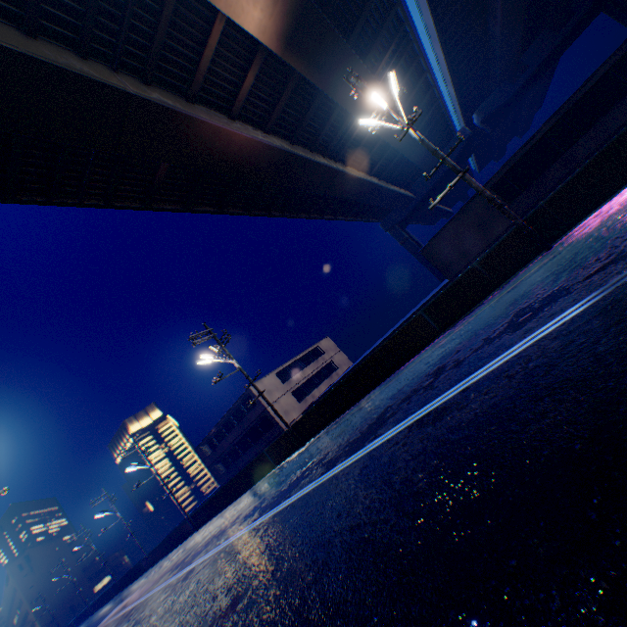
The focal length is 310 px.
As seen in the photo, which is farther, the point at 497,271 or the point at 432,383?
the point at 497,271

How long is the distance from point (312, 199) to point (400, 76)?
35.2 feet

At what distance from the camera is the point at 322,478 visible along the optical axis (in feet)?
27.3

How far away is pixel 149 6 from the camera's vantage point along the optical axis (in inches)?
391

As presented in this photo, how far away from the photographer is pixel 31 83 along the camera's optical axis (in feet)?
26.9

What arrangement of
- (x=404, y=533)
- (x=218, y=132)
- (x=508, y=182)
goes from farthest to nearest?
(x=508, y=182) → (x=218, y=132) → (x=404, y=533)

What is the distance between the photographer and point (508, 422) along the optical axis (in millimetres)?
3684

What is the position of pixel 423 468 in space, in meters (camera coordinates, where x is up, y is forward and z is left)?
(-2.16, 4.37, -1.54)

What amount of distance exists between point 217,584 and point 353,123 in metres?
25.4

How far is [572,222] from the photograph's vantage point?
1051cm

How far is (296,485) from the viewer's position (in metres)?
10.3

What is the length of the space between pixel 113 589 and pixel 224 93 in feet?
192

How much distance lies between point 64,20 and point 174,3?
3306mm

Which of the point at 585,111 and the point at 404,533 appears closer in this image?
the point at 404,533

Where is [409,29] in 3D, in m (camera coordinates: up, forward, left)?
(17.37, 19.20, -5.91)

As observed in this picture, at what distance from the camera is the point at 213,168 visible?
14.7 meters

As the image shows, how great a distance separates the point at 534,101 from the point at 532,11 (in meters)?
31.8

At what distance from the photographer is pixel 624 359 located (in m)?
3.05

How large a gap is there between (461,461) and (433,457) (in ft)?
2.39

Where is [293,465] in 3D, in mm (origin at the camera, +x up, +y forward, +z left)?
(-7183, 14781, 947)

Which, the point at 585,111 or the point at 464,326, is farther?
the point at 585,111

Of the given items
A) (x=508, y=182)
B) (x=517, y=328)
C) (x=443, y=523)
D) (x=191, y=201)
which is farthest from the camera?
(x=508, y=182)

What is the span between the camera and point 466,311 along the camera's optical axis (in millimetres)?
12719
